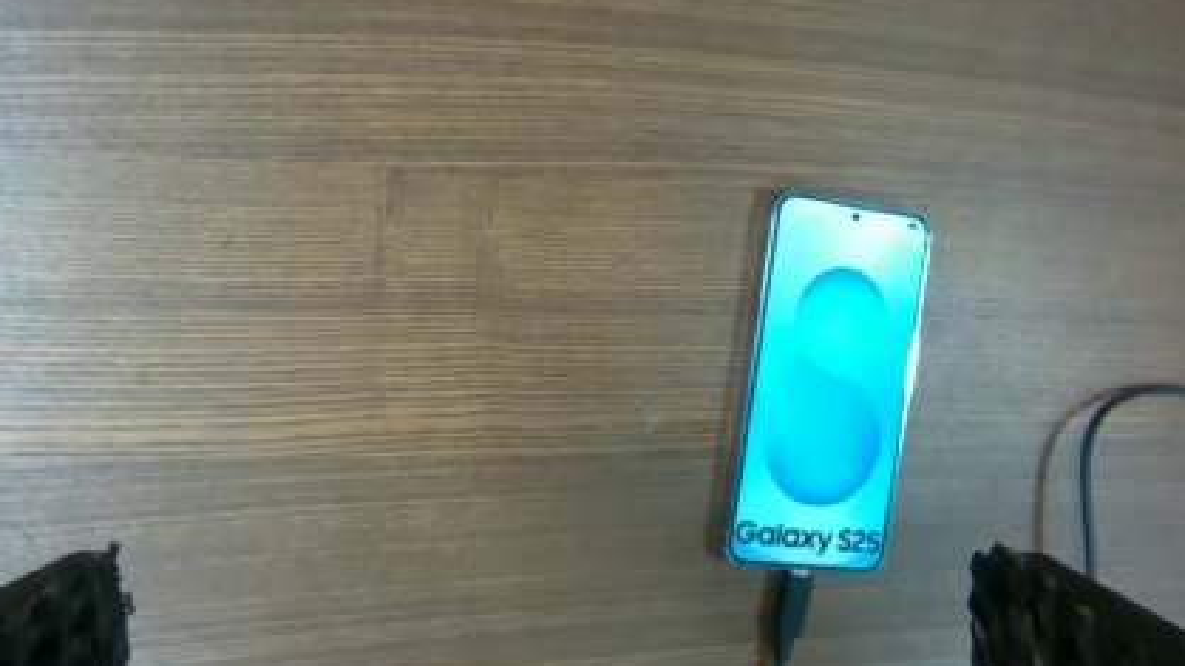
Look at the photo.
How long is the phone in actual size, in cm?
It's about 14.6 cm long.
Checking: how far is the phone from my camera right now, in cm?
Roughly 36.5 cm.
